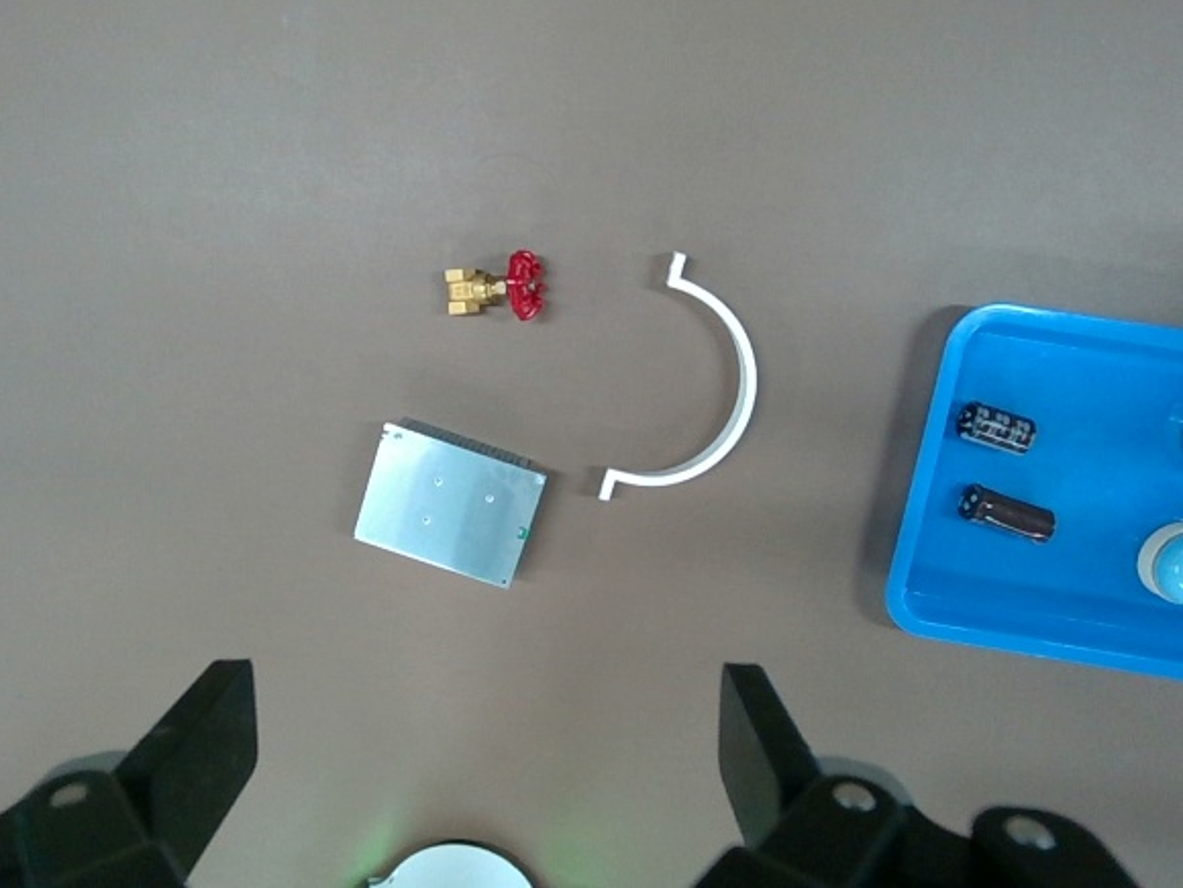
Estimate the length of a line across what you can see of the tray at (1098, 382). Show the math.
Real size ~ 26.3 cm
Opposite edges: (1030, 654), (1086, 318)
Size in pixels = sqrt((1086 - 1030)**2 + (654 - 318)**2) = 341 px
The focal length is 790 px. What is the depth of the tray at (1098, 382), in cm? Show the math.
Distance from the camera = focal length * real size / size in pixels = 790 * 26.3 / 341 = 60.9 cm
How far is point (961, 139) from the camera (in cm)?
58.2
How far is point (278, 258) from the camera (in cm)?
62.7
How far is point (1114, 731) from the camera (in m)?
0.653
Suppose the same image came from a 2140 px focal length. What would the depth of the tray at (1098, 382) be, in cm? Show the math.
Distance from the camera = focal length * real size / size in pixels = 2140 * 26.3 / 341 = 165.0 cm
